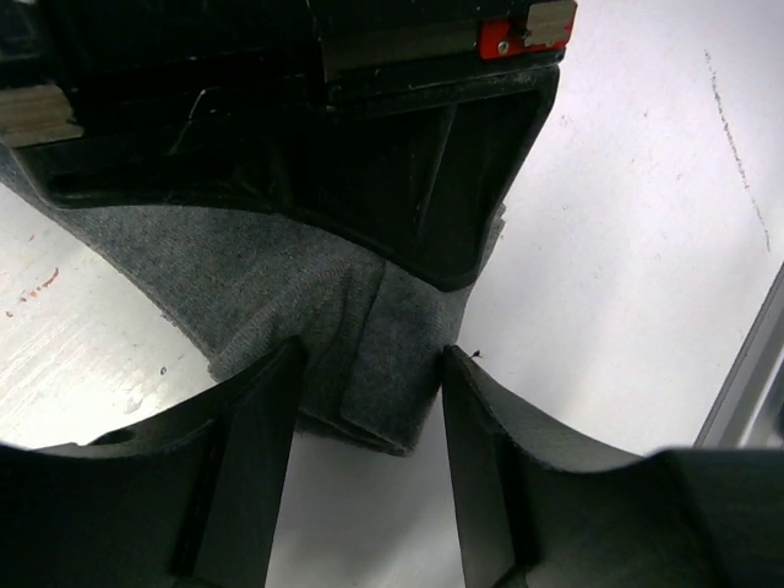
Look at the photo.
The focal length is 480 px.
### Forward distance along the gripper's axis, fingertips to the charcoal-grey soft knit sock? A rough figure will do. Tell me briefly.
Close to 2 cm.

### How much do the fingers need to go left or right to get in line with the charcoal-grey soft knit sock? A rough figure will do. Tell me briefly.
Maybe 4 cm left.

